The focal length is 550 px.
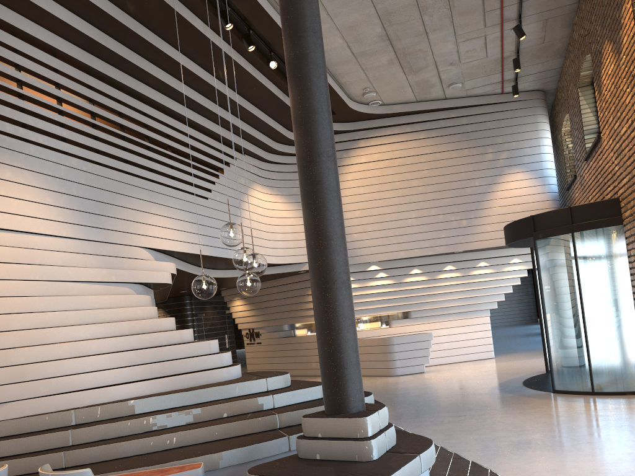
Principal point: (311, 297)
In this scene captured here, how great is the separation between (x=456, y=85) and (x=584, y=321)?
6065mm

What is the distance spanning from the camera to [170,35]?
25.4 feet

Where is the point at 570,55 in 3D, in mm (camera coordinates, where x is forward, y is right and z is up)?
(10184, 4837, 4504)

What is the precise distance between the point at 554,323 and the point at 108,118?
7210 millimetres

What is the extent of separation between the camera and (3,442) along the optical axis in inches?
213

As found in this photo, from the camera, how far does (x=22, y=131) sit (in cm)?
616

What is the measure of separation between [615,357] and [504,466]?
146 inches

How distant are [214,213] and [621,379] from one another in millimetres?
7156

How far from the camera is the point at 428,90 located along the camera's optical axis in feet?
38.5

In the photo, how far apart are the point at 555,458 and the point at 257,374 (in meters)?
3.70

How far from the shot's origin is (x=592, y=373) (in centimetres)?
793

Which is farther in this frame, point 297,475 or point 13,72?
point 13,72

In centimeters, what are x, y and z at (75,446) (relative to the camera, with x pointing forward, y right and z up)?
(558, -241, -153)

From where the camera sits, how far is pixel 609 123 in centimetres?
770

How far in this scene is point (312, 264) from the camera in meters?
4.95

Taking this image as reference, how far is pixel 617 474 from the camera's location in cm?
457

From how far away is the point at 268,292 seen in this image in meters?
15.3

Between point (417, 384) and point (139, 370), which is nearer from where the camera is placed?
point (139, 370)

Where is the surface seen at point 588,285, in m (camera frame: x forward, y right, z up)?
(7.92, 4.01, 0.17)

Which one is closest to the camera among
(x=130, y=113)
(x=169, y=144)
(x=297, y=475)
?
(x=297, y=475)

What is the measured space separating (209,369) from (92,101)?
157 inches

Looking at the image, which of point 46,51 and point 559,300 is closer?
point 46,51

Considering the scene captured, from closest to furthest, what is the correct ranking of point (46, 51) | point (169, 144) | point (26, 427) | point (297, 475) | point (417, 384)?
point (297, 475) → point (26, 427) → point (46, 51) → point (169, 144) → point (417, 384)
